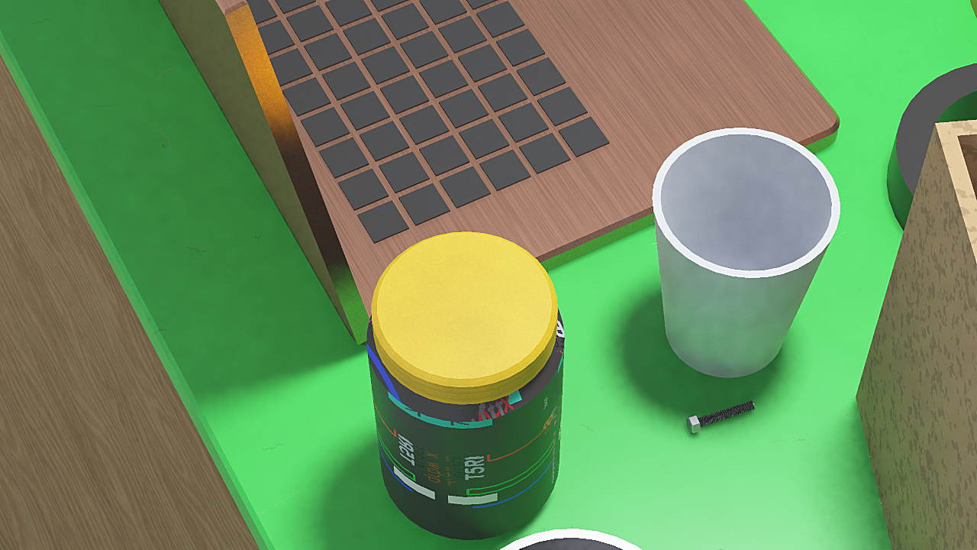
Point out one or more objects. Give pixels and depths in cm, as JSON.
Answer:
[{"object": "bolt", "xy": [717, 416], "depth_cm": 73.4}]

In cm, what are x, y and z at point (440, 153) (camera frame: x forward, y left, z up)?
(79.8, 2.0, 5.1)

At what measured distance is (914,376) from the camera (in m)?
0.654

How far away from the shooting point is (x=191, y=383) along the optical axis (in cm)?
75.0

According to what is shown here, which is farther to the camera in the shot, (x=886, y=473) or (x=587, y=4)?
(x=587, y=4)

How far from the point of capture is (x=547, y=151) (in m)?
0.798

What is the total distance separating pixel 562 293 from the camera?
2.534 ft

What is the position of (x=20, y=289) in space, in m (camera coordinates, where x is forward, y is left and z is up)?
(1.897, 0.470, -0.015)

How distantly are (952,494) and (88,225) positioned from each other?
1442mm

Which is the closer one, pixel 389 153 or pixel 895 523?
pixel 895 523

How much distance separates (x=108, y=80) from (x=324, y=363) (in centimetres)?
18.1

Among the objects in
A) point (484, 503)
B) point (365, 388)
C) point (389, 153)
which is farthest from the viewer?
point (389, 153)

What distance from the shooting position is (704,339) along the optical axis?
2.376 ft

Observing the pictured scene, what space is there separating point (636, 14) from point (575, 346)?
0.171 meters

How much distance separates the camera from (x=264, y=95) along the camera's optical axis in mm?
608

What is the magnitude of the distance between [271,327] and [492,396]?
0.548ft

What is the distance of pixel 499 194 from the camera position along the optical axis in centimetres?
78.7

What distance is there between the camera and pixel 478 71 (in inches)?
32.42
